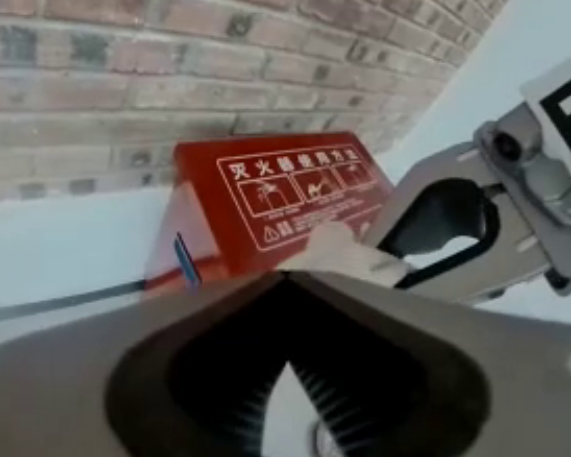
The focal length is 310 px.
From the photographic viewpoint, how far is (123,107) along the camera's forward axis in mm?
369

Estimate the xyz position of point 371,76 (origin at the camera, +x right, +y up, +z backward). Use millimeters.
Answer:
(191, 316, -604)

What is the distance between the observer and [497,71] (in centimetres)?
74.6

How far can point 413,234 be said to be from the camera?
0.698 ft

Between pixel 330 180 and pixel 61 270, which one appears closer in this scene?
pixel 330 180

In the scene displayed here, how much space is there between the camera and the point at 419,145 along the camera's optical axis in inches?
39.42

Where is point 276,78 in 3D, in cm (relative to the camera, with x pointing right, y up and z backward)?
(-1.5, 23.9, -46.6)

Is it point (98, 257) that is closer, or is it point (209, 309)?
point (209, 309)

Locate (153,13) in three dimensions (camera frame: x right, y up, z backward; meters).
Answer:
(-0.151, 0.227, -0.274)

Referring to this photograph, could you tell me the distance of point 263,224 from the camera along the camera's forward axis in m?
0.371

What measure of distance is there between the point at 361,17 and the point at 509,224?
1.464ft

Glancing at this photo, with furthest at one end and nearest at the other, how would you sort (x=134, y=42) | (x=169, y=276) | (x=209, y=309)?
(x=169, y=276)
(x=134, y=42)
(x=209, y=309)

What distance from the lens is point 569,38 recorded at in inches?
22.33

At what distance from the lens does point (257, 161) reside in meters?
0.412

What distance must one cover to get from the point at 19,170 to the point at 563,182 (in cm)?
56.6

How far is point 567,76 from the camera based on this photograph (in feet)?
0.383

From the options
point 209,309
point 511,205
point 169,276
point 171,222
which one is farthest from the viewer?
point 169,276

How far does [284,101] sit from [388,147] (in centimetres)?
60.8

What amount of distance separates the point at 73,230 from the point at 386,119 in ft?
2.623

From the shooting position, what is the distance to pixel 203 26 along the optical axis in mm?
319

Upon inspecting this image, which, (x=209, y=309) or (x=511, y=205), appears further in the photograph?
(x=511, y=205)

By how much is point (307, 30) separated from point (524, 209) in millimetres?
397

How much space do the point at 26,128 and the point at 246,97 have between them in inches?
12.77
